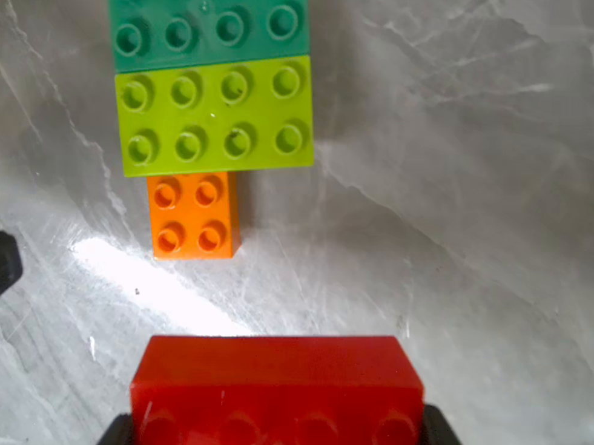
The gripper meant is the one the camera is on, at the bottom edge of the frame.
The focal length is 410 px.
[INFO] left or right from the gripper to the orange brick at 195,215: left
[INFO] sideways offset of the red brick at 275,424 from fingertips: 0.5 centimeters to the right
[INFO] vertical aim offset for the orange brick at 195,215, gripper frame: 1.5 centimeters up
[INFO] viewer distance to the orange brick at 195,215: 15.6 centimeters
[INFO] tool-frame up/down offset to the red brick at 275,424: 1.1 centimeters up
